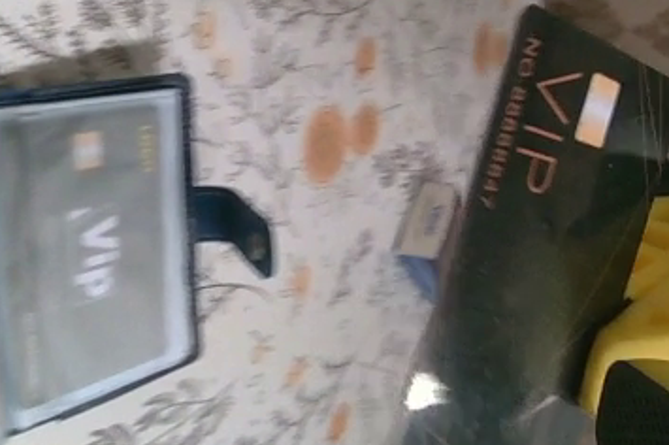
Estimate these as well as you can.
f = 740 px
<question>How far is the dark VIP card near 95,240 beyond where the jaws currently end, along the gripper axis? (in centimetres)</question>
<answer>Around 11.7cm to go.</answer>
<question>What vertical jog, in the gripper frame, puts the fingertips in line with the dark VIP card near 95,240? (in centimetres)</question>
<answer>Move the gripper 5.7cm down.</answer>
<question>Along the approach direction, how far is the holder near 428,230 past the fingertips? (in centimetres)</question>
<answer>The holder near 428,230 is 30.0cm ahead.</answer>
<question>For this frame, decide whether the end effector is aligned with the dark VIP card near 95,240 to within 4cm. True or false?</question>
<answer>false</answer>
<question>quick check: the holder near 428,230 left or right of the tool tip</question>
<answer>For the holder near 428,230, it's right.</answer>
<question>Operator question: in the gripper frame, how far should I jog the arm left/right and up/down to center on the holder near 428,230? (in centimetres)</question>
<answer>The gripper should go 8.6cm right and 17.6cm down.</answer>
